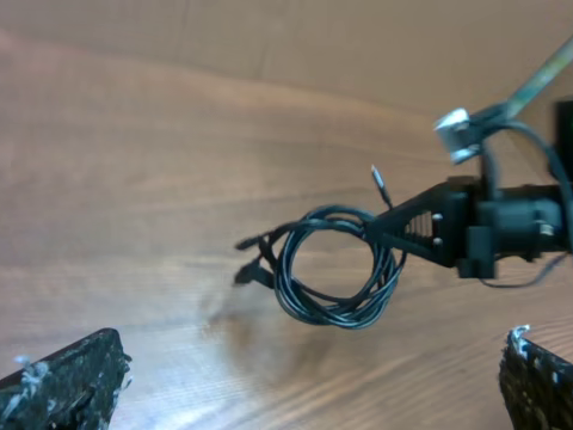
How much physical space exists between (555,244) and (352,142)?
48.2 centimetres

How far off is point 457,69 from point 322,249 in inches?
23.06

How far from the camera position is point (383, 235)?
13.19 inches

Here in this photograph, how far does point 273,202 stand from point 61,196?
0.260m

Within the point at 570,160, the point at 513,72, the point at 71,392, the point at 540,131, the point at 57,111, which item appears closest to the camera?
the point at 71,392

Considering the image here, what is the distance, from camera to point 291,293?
0.341 metres

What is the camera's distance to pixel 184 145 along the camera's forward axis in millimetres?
567

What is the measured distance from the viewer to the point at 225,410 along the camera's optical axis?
38.2cm

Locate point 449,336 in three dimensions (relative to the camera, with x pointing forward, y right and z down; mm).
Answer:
(537, 234, 174)

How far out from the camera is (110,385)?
0.306 feet

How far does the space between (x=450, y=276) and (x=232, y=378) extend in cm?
39.1

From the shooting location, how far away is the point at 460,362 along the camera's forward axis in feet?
1.697

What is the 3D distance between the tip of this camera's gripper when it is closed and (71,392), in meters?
0.051

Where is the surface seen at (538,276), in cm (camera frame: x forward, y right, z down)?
(69.8, 48.1, 11.7)

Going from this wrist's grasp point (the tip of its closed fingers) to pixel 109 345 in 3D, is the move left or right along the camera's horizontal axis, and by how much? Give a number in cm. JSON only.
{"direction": "left", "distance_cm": 4.8}

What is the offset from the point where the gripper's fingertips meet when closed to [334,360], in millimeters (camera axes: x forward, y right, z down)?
(359, 51, 137)

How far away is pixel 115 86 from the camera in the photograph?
0.585 m

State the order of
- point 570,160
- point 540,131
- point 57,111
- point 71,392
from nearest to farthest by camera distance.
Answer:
point 71,392 < point 570,160 < point 57,111 < point 540,131

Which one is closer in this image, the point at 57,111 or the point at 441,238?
the point at 441,238

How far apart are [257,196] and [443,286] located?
1.052 feet

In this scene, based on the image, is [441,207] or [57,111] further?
[57,111]

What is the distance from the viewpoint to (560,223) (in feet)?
0.917

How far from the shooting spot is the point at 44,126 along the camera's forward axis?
501mm

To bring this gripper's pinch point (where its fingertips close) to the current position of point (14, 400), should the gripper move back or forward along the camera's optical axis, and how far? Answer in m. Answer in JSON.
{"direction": "back", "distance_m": 0.029}

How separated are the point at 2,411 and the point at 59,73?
61.0 cm

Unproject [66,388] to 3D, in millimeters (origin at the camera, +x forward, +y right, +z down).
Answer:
(78, -42, 34)

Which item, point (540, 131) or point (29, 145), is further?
point (540, 131)
